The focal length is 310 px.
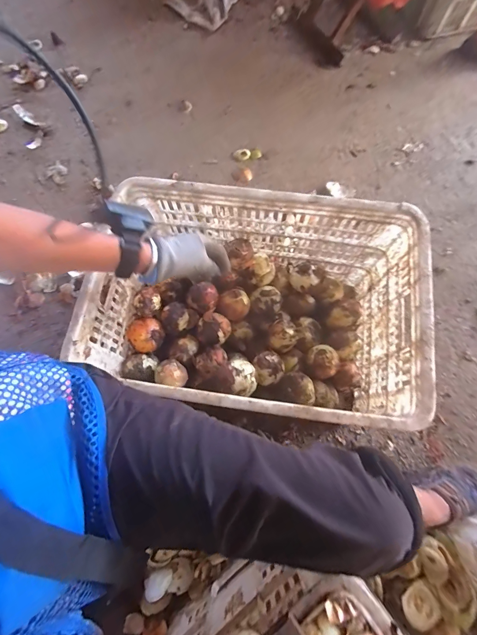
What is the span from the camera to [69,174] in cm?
83.5

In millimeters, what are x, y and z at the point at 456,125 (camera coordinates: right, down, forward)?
(598, -526, 847)

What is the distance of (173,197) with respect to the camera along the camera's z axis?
0.536 m

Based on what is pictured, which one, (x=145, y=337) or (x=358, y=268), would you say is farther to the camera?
(x=358, y=268)

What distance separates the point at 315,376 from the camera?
2.016 ft

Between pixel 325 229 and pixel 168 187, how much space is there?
28.7cm

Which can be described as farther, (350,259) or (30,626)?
(350,259)

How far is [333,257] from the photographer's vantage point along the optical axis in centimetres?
65.0

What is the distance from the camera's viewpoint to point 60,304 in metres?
0.732

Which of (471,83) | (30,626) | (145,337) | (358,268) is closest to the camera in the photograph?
(30,626)

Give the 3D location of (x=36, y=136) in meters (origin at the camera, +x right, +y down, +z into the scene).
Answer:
(-0.535, -0.481, 0.820)

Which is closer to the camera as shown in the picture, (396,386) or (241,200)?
(396,386)

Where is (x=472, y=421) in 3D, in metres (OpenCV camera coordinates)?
(0.489, 0.217, 0.645)

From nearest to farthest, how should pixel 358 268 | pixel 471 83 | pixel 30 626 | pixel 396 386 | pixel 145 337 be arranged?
pixel 30 626, pixel 396 386, pixel 145 337, pixel 358 268, pixel 471 83

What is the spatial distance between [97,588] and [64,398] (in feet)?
0.598

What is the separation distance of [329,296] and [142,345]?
15.47 inches

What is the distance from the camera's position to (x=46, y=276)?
2.423 ft

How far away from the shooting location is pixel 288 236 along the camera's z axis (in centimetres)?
60.7

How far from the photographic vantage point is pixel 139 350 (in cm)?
60.2

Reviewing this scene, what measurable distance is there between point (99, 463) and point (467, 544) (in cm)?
62.5

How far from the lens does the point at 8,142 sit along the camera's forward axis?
0.814m

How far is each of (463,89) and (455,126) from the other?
147mm

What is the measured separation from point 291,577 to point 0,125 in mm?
1194
